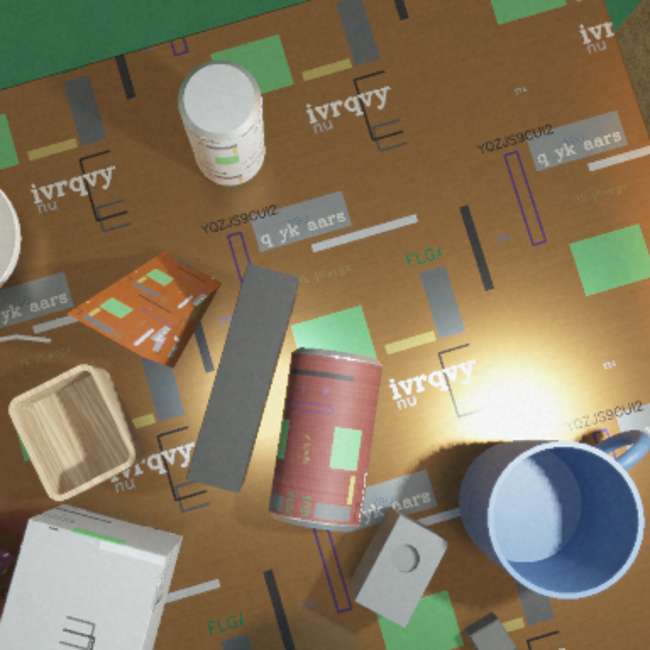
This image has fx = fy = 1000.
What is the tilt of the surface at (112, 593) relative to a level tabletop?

Around 0 degrees

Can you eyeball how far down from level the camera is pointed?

Around 85 degrees

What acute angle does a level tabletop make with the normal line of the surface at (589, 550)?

Around 1 degree

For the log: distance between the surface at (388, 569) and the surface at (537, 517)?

Around 13.3 centimetres

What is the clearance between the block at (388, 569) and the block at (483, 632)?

Around 5.1 centimetres

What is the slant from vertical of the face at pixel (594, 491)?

Around 2 degrees

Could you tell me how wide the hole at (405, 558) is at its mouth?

Around 1.9 centimetres

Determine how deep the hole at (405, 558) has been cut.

Around 0.6 centimetres

